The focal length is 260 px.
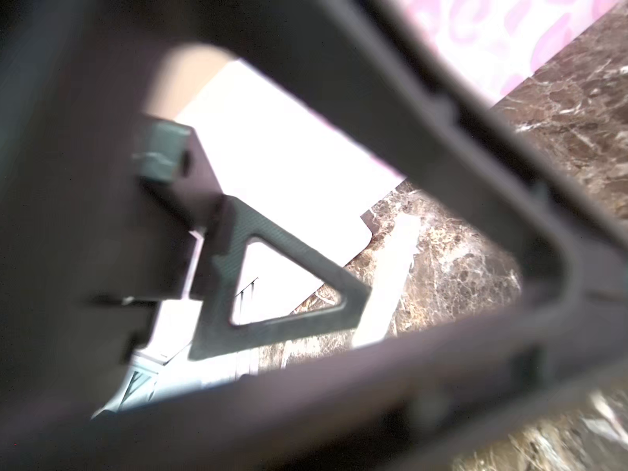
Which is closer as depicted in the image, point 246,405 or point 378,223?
point 246,405

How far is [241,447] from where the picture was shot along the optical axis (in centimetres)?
4.3

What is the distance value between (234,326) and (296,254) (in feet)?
0.123

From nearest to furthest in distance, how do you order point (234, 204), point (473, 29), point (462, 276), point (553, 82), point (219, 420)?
point (219, 420) → point (234, 204) → point (462, 276) → point (553, 82) → point (473, 29)

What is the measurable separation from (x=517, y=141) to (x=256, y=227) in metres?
0.101

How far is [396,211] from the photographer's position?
1.163 ft

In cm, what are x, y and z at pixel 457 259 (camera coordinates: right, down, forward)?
(14.0, 2.2, 26.3)

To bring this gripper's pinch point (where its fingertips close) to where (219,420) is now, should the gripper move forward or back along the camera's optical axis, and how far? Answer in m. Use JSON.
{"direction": "back", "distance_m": 0.050}

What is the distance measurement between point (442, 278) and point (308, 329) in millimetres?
198

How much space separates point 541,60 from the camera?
350mm

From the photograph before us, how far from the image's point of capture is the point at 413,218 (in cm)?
32.9

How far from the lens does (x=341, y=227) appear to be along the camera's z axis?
1.207ft

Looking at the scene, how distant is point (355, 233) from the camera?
35.7cm

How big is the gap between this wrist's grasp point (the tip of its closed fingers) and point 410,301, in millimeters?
201

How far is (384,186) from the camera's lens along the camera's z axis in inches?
15.83

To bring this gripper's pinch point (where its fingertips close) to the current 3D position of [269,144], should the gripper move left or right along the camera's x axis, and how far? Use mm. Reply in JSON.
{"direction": "left", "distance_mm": 61}

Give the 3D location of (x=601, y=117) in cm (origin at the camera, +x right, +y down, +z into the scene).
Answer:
(26.4, -10.1, 25.1)

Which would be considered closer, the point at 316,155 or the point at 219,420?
the point at 219,420

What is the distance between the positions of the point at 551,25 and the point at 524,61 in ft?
0.143

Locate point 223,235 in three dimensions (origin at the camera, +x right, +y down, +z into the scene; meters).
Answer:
(-0.039, 0.000, 0.114)

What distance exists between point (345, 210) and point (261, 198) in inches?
5.28

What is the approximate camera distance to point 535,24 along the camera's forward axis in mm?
356

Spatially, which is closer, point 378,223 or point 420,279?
point 420,279

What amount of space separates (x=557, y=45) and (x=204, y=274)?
1.606ft

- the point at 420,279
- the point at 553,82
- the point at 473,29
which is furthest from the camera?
the point at 473,29

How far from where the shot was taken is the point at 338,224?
0.377m

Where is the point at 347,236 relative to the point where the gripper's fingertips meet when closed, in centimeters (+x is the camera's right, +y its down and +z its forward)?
(4.5, -5.0, 25.3)
